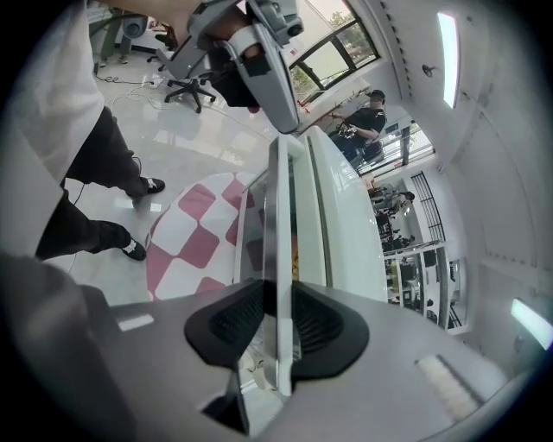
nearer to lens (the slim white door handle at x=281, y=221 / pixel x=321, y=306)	Pixel x=321, y=306.
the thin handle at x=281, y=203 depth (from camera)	12.0 cm.
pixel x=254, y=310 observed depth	8.3 cm.
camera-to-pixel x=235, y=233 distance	32.4 cm.
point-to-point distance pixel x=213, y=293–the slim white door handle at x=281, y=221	7.6 cm.
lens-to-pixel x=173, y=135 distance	86.9 cm.
